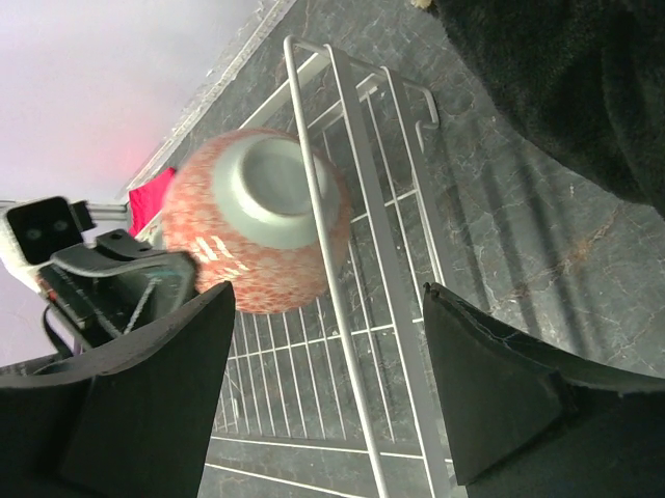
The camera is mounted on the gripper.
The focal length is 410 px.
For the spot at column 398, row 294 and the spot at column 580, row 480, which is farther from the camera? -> spot at column 398, row 294
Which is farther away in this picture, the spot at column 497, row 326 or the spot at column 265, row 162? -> spot at column 265, row 162
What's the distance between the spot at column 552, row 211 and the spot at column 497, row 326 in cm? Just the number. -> 18.3
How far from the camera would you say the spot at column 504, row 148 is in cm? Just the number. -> 27.1
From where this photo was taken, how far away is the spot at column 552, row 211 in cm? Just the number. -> 25.1
